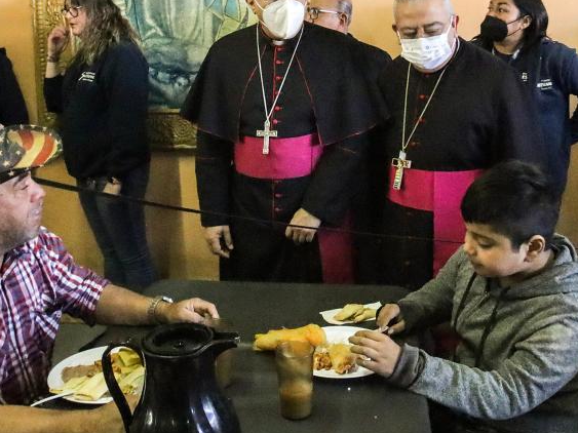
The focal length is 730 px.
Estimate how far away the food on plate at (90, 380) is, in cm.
134.2
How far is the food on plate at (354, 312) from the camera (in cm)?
164.7
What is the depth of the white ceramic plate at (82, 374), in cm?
144.3
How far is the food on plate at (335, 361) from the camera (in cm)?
139.0
